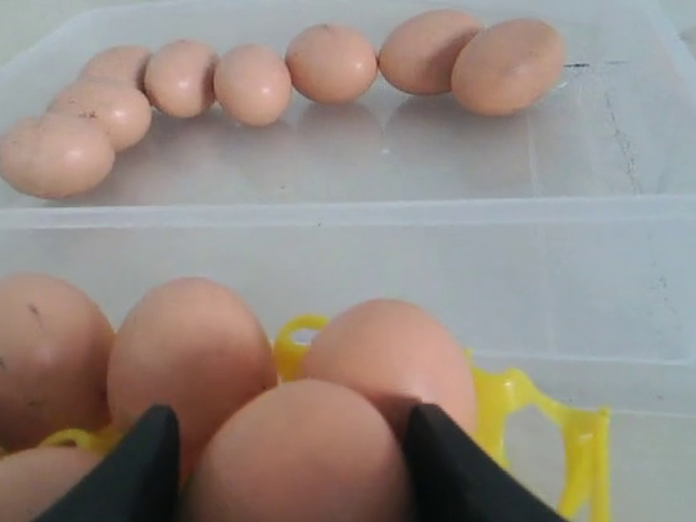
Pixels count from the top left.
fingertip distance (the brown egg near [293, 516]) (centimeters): 3.0
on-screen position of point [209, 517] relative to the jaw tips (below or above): below
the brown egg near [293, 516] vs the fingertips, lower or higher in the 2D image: lower
